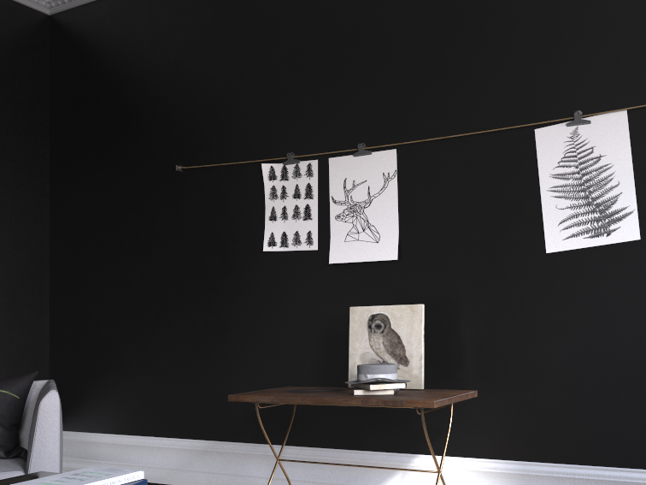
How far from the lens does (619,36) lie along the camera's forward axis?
380 cm

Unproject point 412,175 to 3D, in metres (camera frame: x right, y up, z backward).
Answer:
(0.51, 0.38, -4.33)

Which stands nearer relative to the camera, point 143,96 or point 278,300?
point 278,300

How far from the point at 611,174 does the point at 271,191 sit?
207 cm

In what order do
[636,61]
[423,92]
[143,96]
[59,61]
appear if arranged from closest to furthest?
[636,61]
[423,92]
[143,96]
[59,61]

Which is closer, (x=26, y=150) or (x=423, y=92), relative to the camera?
(x=423, y=92)

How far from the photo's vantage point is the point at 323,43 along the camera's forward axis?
4.72 metres

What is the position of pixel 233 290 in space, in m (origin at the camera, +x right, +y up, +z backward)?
(-0.58, -0.31, -4.93)

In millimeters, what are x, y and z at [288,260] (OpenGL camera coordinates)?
(-214, -113, -4728)

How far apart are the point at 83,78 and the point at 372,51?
8.08 feet

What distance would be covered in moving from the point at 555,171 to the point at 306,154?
1553 mm

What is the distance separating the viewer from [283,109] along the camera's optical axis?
484 centimetres

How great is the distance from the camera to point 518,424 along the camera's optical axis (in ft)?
12.8

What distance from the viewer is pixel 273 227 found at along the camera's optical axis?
480cm

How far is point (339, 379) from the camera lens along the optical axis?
4.46m

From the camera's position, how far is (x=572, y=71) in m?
3.91

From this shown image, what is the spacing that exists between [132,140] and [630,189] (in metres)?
3.43

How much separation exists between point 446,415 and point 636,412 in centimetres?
99

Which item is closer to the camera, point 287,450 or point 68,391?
point 287,450

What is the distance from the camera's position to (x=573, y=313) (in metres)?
3.79

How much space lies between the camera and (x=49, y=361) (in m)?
5.78

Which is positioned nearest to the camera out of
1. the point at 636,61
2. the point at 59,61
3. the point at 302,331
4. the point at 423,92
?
the point at 636,61

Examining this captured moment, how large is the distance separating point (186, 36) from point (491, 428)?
331 centimetres
